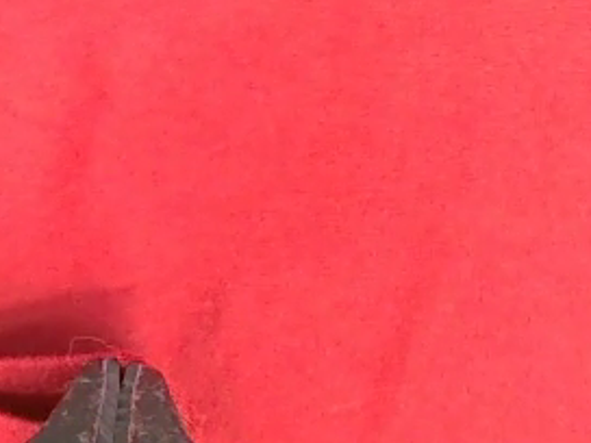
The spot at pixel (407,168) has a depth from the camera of 17.9 centimeters.
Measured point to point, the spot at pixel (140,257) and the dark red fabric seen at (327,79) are 5.1 centimeters apart.
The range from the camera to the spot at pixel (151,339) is 17.6 centimeters.
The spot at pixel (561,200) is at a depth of 18.9 centimeters.
